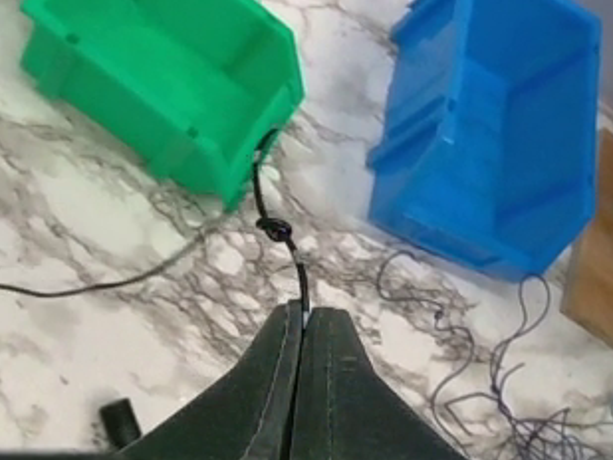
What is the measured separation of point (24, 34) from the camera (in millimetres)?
538

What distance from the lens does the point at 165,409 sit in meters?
0.51

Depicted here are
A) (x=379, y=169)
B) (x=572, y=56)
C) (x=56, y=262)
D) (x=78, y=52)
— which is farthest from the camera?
(x=572, y=56)

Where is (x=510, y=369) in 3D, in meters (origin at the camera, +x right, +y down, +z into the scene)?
(0.175, 0.119, 0.657)

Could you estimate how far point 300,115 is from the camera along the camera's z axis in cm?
63.0

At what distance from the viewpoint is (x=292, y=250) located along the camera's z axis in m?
0.57

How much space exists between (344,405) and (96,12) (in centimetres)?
52.8

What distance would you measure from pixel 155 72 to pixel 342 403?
0.51m

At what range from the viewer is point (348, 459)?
0.08 metres

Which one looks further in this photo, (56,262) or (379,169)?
(379,169)

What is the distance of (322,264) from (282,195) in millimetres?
61

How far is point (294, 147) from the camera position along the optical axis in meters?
0.62

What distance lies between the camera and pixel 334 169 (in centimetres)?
63.0

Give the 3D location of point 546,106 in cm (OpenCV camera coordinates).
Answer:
(21.6, -11.2, 68.8)

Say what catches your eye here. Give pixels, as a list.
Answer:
- thin black cable [270,219]

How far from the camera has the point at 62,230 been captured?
20.10 inches

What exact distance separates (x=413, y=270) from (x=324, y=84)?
0.565 ft

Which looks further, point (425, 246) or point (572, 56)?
point (572, 56)
